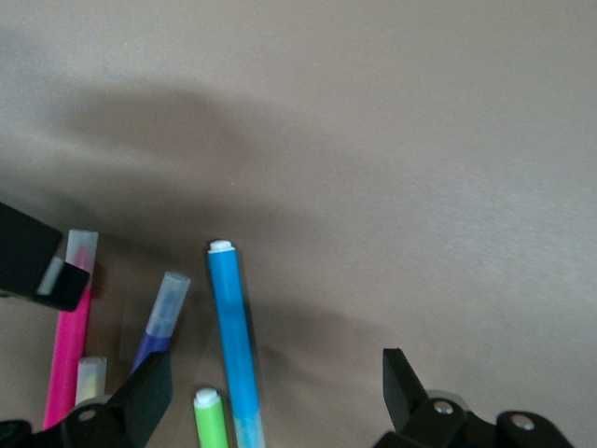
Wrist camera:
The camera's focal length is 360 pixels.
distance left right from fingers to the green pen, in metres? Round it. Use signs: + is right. -0.04
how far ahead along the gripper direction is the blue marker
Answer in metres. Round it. 0.03
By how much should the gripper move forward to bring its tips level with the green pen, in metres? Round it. 0.03
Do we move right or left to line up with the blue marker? left
